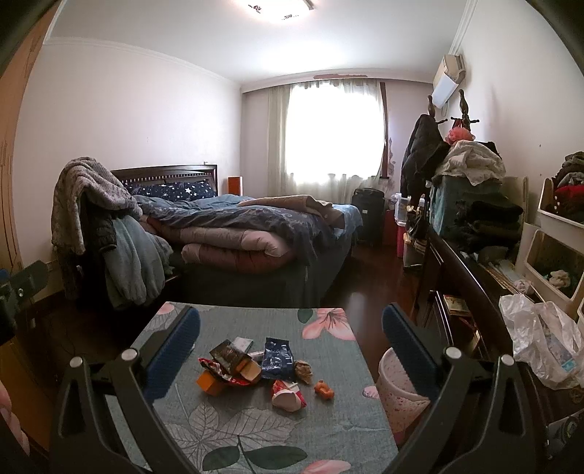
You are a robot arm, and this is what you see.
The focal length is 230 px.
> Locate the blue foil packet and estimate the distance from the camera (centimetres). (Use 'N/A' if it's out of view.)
(278,359), 40.2 cm
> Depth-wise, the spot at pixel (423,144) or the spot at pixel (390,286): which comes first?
the spot at pixel (423,144)
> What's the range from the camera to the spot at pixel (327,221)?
approx. 122.6 cm
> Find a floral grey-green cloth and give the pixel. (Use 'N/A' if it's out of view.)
(329,430)
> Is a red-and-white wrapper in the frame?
yep
